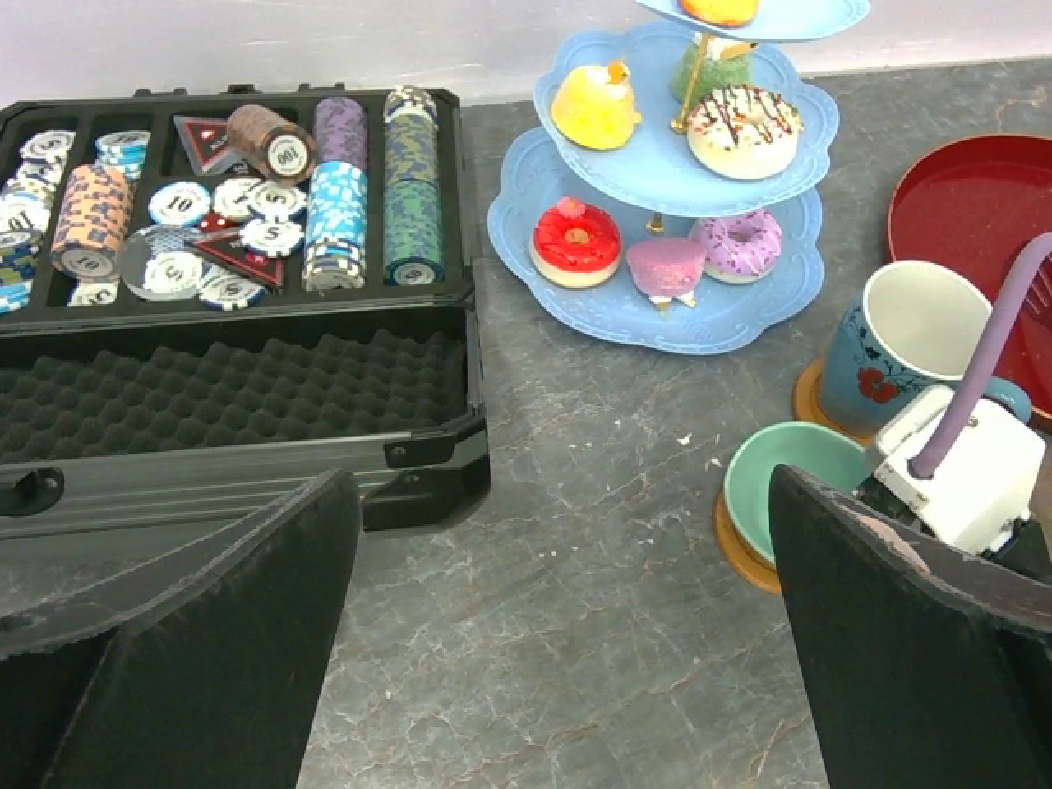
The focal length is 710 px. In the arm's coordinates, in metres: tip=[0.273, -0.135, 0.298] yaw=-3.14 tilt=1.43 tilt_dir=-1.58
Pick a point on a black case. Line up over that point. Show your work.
Black case: pixel (9, 472)
Going straight down, the gripper lands at: (530, 700)
Error right in the image ~ -0.184 m
Error up in the image ~ 0.043 m
Image right, in the arm's axes = (cos(yaw), sin(yaw)) = (cos(-3.14), sin(-3.14)) = (-1.000, -0.002)
Image up, in the arm's axes = (-sin(yaw), cos(yaw)) = (0.002, -1.000)
Move = error right * image right + error up * image up = -0.184 * (-1.000, -0.002) + 0.043 * (0.002, -1.000) = (0.184, -0.043) m
Target = tip + move = (0.273, -0.135) + (0.184, -0.043) = (0.457, -0.178) m
Distance to move = sqrt(0.184**2 + (-0.043)**2) = 0.189 m
Lined up to begin with (within 0.02 m)? 0.189 >= 0.02, so no
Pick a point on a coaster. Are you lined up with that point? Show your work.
Coaster: pixel (745, 559)
Going straight down, the gripper lands at: (530, 700)
Error right in the image ~ 0.129 m
Error up in the image ~ 0.080 m
Image right, in the arm's axes = (cos(yaw), sin(yaw)) = (cos(-3.14), sin(-3.14)) = (-1.000, -0.002)
Image up, in the arm's axes = (-sin(yaw), cos(yaw)) = (0.002, -1.000)
Move = error right * image right + error up * image up = 0.129 * (-1.000, -0.002) + 0.080 * (0.002, -1.000) = (-0.129, -0.080) m
Target = tip + move = (0.273, -0.135) + (-0.129, -0.080) = (0.144, -0.215) m
Distance to move = sqrt((-0.129)**2 + (-0.080)**2) = 0.152 m
Lined up (within 0.02 m)? 0.152 >= 0.02, so no
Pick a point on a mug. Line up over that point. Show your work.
Mug: pixel (909, 327)
Going straight down, the gripper lands at: (530, 700)
Error right in the image ~ 0.225 m
Error up in the image ~ 0.200 m
Image right, in the arm's axes = (cos(yaw), sin(yaw)) = (cos(-3.14), sin(-3.14)) = (-1.000, -0.002)
Image up, in the arm's axes = (-sin(yaw), cos(yaw)) = (0.002, -1.000)
Move = error right * image right + error up * image up = 0.225 * (-1.000, -0.002) + 0.200 * (0.002, -1.000) = (-0.225, -0.200) m
Target = tip + move = (0.273, -0.135) + (-0.225, -0.200) = (0.048, -0.335) m
Distance to move = sqrt((-0.225)**2 + (-0.200)**2) = 0.301 m
Lined up to begin with (within 0.02 m)? 0.301 >= 0.02, so no
